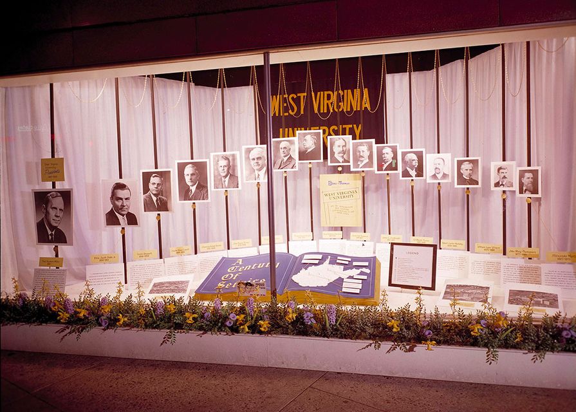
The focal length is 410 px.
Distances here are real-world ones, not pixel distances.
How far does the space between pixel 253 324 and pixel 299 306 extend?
0.33 meters

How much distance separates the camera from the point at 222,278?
327 cm

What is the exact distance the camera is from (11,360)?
112 centimetres

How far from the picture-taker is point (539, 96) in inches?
123

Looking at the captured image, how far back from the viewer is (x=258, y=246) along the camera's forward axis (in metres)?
3.90

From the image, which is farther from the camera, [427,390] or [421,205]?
[421,205]

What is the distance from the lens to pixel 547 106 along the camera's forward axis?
3088 millimetres

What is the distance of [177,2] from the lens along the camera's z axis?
2689mm

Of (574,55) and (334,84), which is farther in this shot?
(334,84)

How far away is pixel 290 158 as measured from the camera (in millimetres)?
3732

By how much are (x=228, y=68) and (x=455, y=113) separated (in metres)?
2.14

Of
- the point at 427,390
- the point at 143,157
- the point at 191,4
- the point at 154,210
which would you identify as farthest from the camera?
the point at 143,157

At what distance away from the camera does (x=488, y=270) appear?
10.0 ft

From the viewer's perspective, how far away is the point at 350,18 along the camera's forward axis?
251 centimetres

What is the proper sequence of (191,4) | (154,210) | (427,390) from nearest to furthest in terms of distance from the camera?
(427,390), (191,4), (154,210)

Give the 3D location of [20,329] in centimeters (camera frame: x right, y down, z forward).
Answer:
(-189, 88, 290)

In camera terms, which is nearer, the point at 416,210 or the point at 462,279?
the point at 462,279

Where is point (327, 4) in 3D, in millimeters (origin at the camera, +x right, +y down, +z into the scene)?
(246, -1238, 2527)

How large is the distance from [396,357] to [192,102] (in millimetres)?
2828

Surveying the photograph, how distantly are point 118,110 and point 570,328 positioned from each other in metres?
3.60

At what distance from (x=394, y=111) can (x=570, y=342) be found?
2.41 meters

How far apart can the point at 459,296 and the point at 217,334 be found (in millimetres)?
1656

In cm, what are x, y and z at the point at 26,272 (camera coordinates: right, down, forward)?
(-210, 54, 330)
